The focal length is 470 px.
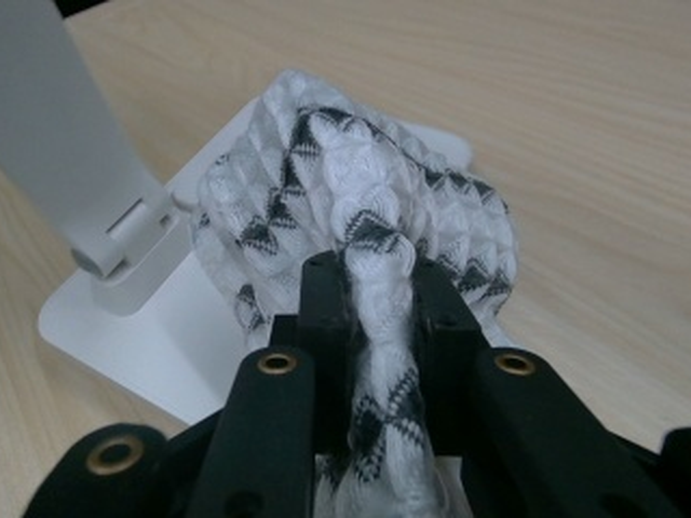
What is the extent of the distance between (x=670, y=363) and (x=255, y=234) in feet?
0.468

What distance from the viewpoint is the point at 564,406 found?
0.060m

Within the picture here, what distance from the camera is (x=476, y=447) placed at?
7.0 centimetres

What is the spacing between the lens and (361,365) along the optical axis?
78 millimetres

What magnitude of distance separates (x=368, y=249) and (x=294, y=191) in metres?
0.031

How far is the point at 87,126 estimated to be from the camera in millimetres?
140

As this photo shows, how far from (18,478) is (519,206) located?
0.713 feet

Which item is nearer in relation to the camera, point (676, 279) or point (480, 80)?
point (676, 279)

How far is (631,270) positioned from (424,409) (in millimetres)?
147

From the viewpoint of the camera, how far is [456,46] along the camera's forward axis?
1.002 ft

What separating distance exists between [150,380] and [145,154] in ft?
0.477

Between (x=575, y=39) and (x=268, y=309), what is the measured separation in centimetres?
28.9

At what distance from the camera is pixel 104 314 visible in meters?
0.186

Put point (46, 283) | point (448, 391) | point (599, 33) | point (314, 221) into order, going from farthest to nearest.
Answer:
point (599, 33) → point (46, 283) → point (314, 221) → point (448, 391)

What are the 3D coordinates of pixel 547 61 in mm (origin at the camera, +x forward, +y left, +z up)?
(284, -120, 118)

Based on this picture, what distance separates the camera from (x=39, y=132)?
5.07 inches

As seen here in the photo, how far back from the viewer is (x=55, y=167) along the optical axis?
5.35 inches

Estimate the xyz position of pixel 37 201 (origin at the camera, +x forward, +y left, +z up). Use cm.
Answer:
(13.5, 9.2, 1.7)

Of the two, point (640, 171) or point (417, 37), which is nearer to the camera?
point (640, 171)

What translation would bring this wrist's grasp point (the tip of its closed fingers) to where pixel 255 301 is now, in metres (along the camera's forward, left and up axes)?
(0.005, 0.026, -0.004)

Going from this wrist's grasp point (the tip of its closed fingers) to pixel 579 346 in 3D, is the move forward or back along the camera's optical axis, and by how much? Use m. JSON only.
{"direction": "forward", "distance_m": 0.053}

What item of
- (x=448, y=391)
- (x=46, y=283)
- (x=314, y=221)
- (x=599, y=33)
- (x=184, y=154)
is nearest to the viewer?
(x=448, y=391)

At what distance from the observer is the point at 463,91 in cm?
27.1

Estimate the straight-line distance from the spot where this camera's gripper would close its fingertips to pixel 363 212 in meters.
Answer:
0.024

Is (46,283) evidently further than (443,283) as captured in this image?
Yes

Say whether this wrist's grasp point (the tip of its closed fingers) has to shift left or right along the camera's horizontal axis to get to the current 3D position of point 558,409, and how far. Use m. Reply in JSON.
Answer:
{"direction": "right", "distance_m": 0.023}

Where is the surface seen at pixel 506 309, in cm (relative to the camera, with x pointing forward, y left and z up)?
(17.7, -6.0, -1.9)
